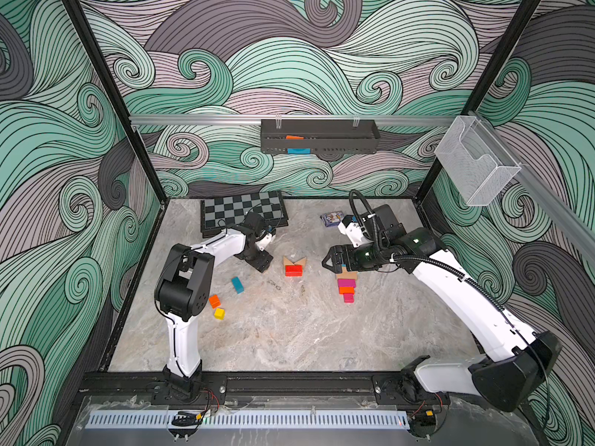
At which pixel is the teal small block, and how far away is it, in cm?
(239, 287), 94.0 cm
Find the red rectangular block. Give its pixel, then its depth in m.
(290, 270), 0.983 m
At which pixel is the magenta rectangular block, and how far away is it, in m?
(345, 282), 0.957 m
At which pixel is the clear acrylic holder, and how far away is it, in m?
(474, 160), 0.795 m
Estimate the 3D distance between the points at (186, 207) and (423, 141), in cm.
102.3
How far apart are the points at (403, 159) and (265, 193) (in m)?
0.604
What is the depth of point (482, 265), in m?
0.909
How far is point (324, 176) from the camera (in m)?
1.204
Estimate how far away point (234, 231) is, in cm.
72.5
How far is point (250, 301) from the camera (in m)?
0.922
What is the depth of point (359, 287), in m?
0.958
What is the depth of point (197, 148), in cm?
108.9
